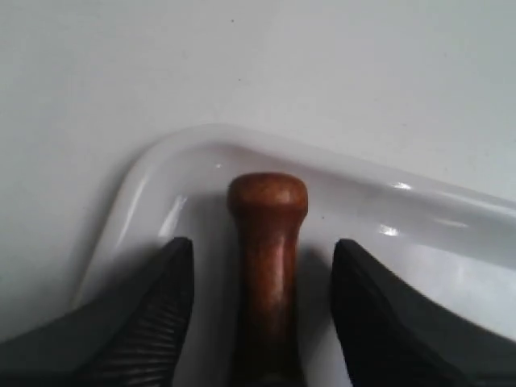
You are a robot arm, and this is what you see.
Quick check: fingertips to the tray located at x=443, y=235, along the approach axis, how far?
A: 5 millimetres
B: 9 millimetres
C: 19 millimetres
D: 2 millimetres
C: 19 millimetres
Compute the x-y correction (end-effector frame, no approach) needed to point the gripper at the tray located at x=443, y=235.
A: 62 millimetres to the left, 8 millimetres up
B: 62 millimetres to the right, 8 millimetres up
B: 62 millimetres to the right, 8 millimetres up
